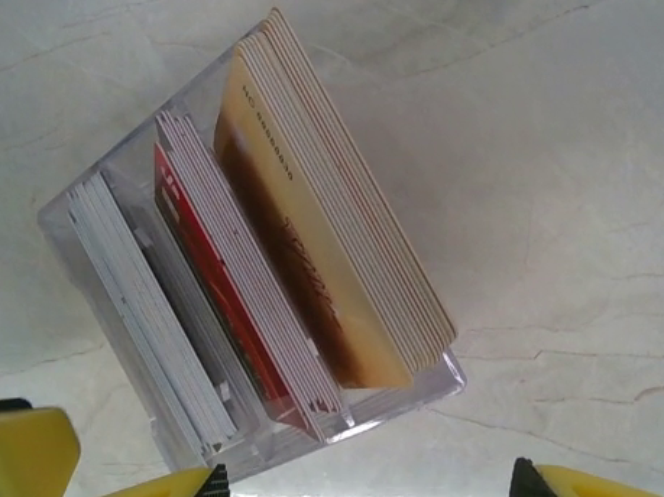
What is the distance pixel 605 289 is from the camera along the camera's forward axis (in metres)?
0.182

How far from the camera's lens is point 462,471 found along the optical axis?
0.649 ft

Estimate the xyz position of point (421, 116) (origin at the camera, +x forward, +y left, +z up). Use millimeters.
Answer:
(196, -31, 45)

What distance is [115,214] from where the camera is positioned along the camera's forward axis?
16.7 centimetres

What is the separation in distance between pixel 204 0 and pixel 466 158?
0.112 metres

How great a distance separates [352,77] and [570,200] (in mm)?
85

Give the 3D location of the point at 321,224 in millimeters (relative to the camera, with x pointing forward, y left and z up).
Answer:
(128, 2, 5)

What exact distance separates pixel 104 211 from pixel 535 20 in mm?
147

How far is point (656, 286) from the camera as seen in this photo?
0.178 m

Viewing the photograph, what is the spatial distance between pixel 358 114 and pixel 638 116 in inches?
3.60

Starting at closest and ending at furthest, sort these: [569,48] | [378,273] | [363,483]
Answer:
[378,273], [569,48], [363,483]

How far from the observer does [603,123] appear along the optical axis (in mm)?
180

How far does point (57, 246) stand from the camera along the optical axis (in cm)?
22.9

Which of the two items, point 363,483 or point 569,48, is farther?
point 363,483

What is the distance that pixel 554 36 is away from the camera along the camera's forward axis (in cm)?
18.3

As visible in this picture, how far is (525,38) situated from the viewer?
186 millimetres

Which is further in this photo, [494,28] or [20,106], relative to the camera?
[20,106]

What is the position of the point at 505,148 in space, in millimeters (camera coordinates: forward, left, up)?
(189, -58, 33)

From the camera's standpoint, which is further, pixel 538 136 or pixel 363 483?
pixel 363 483

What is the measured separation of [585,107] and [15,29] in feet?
0.718

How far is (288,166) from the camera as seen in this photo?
0.431ft

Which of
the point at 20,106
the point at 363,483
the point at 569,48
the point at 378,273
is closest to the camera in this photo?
the point at 378,273

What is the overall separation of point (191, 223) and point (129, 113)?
97mm
